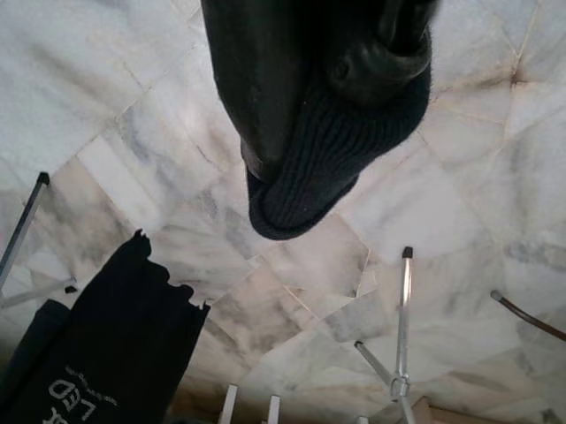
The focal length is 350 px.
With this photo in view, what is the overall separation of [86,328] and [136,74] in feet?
1.869

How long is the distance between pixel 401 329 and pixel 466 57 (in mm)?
666

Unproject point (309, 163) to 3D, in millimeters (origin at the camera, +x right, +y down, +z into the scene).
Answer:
(6, -12, 79)

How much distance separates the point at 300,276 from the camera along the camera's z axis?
1099mm

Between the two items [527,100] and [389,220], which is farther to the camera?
[389,220]

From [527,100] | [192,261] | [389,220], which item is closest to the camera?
[527,100]

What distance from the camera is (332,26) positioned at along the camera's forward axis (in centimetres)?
7.1

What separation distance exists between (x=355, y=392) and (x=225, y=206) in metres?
0.956

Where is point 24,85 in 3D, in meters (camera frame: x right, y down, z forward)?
(-0.635, -0.330, 0.860)

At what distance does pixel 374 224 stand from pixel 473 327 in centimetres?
52.2

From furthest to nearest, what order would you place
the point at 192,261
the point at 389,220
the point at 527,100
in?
1. the point at 192,261
2. the point at 389,220
3. the point at 527,100

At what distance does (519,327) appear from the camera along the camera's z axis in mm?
1117

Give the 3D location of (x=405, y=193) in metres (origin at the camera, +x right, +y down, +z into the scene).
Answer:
(0.313, -0.069, 0.909)

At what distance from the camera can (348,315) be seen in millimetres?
1172

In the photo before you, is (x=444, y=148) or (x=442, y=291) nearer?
(x=444, y=148)

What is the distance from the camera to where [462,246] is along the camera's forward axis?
0.980 m

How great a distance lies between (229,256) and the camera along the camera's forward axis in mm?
1089

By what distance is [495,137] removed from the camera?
81.7 centimetres

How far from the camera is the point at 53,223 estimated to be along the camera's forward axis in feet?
3.587

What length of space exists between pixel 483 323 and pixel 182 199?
3.309 feet

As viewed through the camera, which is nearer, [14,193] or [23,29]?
[23,29]

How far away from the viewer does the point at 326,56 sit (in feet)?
0.246

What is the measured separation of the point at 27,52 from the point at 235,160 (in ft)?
1.758
